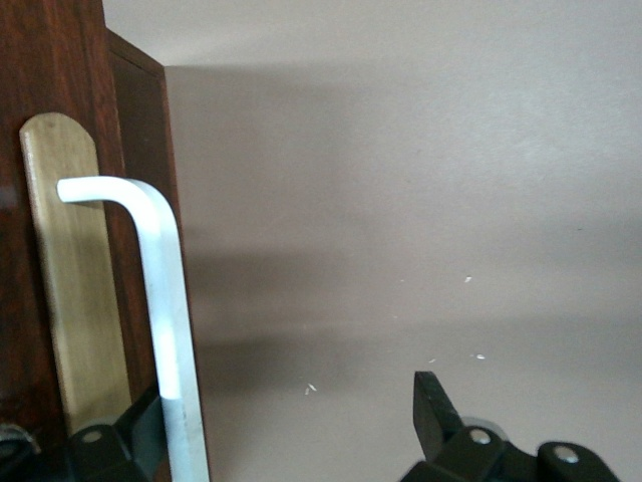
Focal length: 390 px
Which one is farther, camera-wise: the spot at pixel x=459, y=315 or the white loop handle at x=159, y=321? -> spot at pixel x=459, y=315
Find the depth of the spot at pixel x=164, y=400. Give it in centimeters. Roughly is fine. -> 13
What's the camera depth reading for the spot at pixel x=603, y=85, in centimeters? Roughly is fine. -> 24
i need the depth for the spot at pixel x=161, y=126
Give it in centimeters. Roughly is fine. -> 26
what depth is the spot at pixel x=552, y=21 at
Give it in centimeters. Roughly is fine. -> 24
Can you tell if the spot at pixel x=382, y=298 is more than 46 centimetres away from the camera? -> No.
Is the spot at pixel x=547, y=292 less than 30 centimetres out from the lens? -> Yes.
